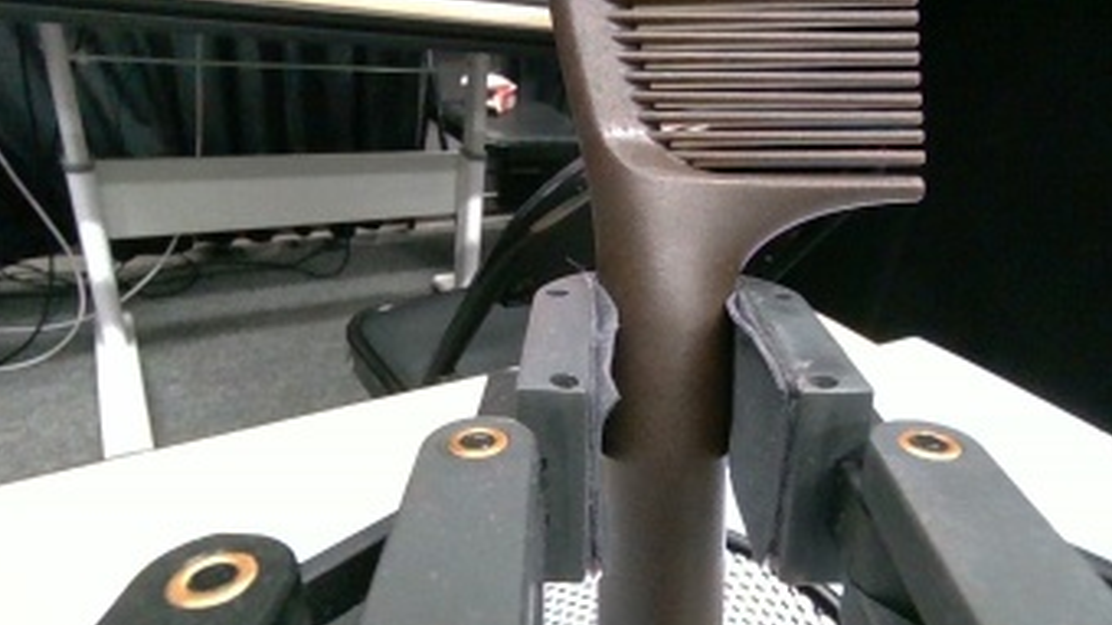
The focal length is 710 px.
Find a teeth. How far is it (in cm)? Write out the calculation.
Location: (766, 34)
Edge pixels: (623, 58), (917, 58)
Size in the image = 917 - 623 = 294 px
Physical size ≈ 4.3 cm
Distance = focal length × physical size / size in the image = 710 × 4.3 / 294 = 10.4 cm
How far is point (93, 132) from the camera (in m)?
1.424
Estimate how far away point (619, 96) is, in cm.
10.3
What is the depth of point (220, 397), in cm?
133.3
